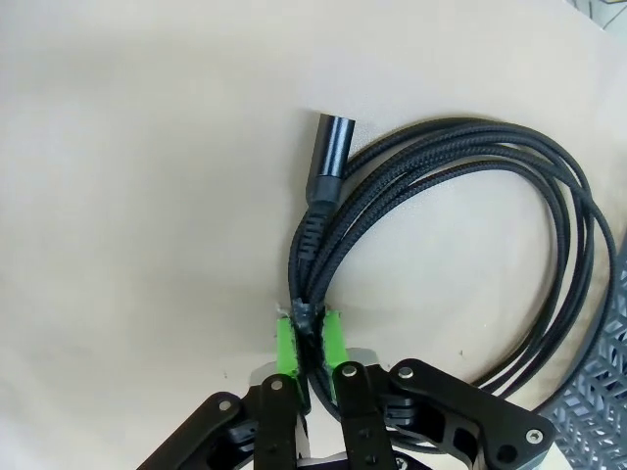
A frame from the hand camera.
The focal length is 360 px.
Estimate the distance that separates the spot at (273,66) and the glossy black cylindrical plug at (328,157). (Unit: metres)

approx. 0.039 m

How far off is the glossy black cylindrical plug at (328,157) from whoever took this picture (metres)?

approx. 0.123 m

Could you tell me how far apart the spot at (363,450) and the spot at (560,269) really are (metres)?

approx. 0.162 m

